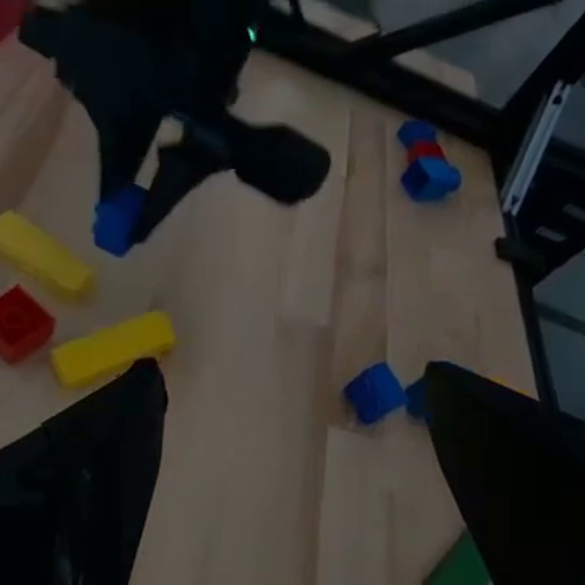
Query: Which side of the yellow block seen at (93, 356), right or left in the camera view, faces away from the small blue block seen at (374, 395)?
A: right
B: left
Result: B: left
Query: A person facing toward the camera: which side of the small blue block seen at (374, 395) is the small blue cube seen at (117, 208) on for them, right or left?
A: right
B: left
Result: A: right
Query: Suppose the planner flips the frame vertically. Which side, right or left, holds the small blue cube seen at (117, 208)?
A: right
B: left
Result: B: left
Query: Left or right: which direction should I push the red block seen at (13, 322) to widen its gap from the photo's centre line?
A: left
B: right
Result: A: left
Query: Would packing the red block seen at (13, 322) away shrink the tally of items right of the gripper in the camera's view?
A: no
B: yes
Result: A: no
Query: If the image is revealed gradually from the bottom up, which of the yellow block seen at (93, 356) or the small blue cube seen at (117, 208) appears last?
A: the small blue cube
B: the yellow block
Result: A: the small blue cube
